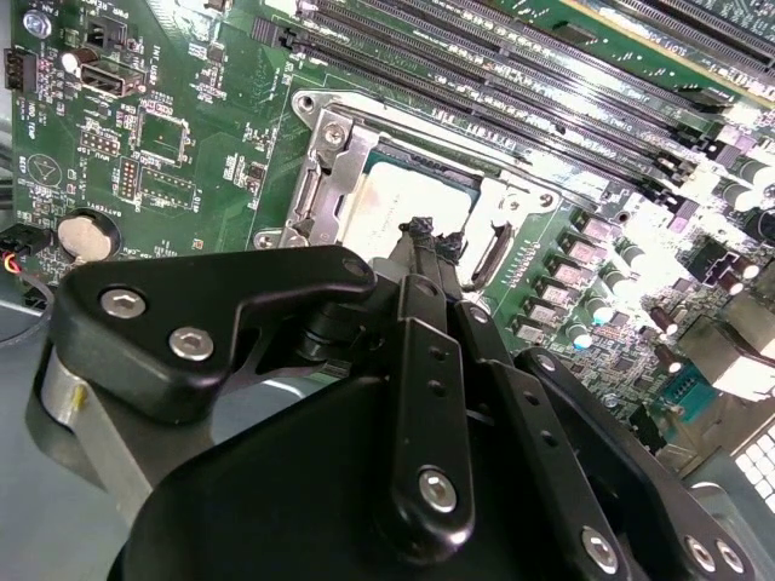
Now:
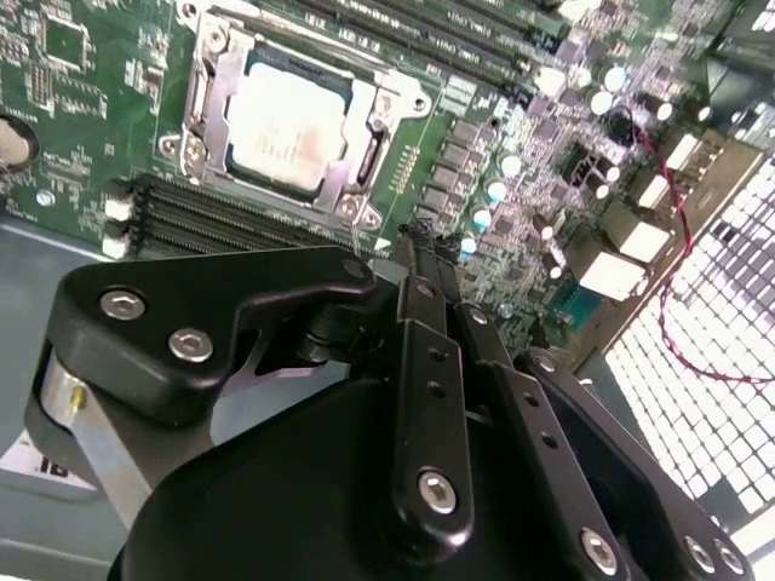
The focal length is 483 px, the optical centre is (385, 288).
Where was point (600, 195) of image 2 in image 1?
[732, 292]
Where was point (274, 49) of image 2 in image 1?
[398, 146]
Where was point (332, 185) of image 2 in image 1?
hidden
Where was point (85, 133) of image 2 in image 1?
[172, 228]
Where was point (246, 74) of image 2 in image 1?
[365, 172]
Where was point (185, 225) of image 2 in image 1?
hidden
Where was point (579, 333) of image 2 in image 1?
[692, 426]
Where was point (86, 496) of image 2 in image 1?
out of view
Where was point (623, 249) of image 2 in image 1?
[763, 352]
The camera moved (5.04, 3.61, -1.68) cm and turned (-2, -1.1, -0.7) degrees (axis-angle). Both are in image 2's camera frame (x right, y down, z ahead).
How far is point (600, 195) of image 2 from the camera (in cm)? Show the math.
Same point in image 1: (732, 292)
Lens distortion: small
With the camera's turn undone = (732, 292) rotated by (2, 1.1, 0.7) degrees = (746, 279)
Parallax in x = 746 − 600 = 146 px
Pixels from centre = 746 − 385 = 361 px
Depth = (focal length × move right − pixels from centre × move ahead) / parallax = (483 × 5.04 − 361 × (-1.68)) / 146 = (2434.32 − (-606.48)) / 146 = 3040.8 / 146 = 20.8 cm
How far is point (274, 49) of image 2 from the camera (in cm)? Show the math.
Same point in image 1: (398, 146)
Lens distortion: small
With the camera's turn undone = (398, 146) rotated by (2, 1.1, 0.7) degrees = (409, 128)
Parallax in x = 409 − 274 = 135 px
Pixels from centre = 409 − 385 = 24 px
Depth = (focal length × move right − pixels from centre × move ahead) / parallax = (483 × 5.04 − 24 × (-1.68)) / 135 = (2434.32 − (-40.32)) / 135 = 2474.64 / 135 = 18.3 cm
